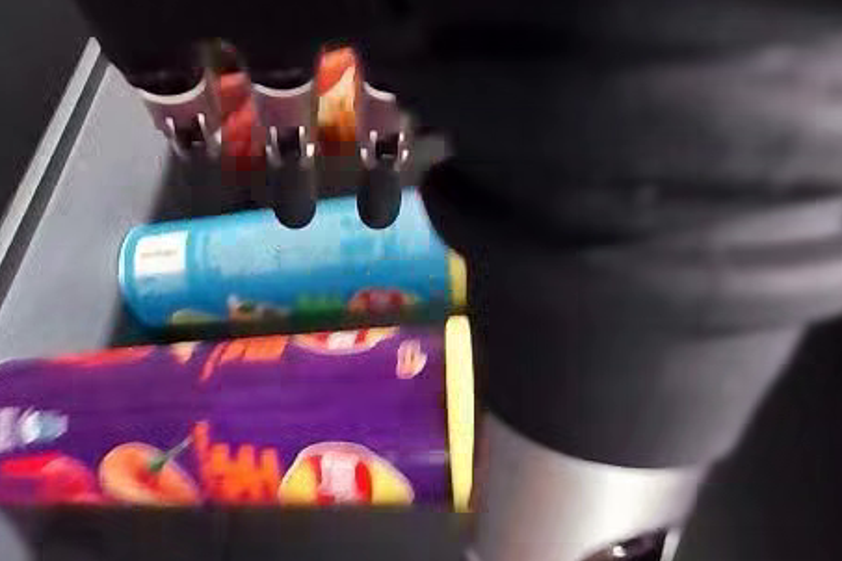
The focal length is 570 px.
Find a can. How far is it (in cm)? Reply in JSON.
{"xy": [326, 417], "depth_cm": 21.2}
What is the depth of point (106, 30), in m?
0.09
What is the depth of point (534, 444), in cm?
8.0
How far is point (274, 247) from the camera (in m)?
0.32
